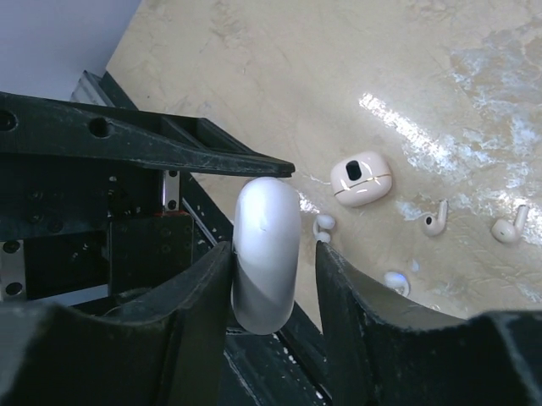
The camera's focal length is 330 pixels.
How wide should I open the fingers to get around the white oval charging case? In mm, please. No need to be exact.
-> 24 mm
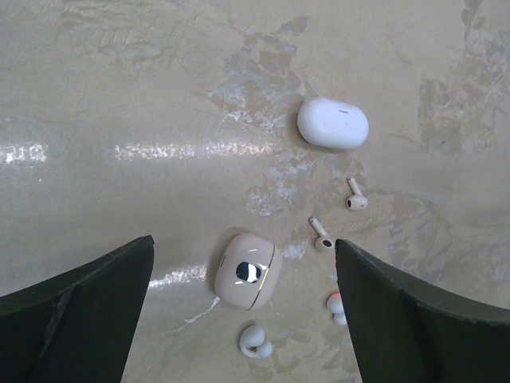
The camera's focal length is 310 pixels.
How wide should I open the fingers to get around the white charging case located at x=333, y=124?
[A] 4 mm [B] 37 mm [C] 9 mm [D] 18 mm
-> B
